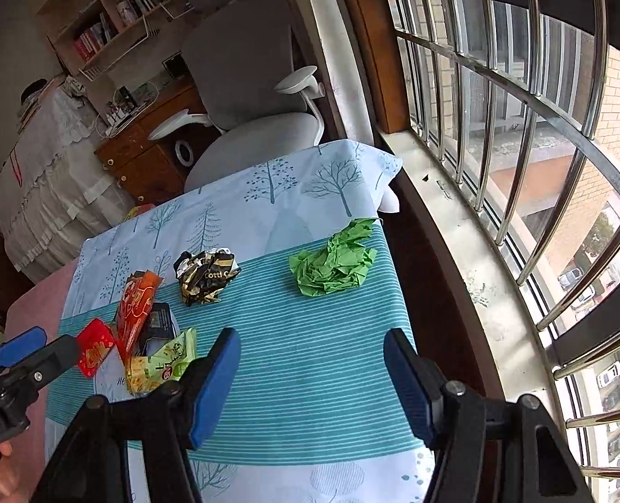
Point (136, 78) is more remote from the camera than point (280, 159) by 0.747 m.
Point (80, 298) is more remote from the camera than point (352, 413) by 0.229 m.
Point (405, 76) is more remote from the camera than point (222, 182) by 0.326 m.
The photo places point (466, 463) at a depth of 0.042 m.
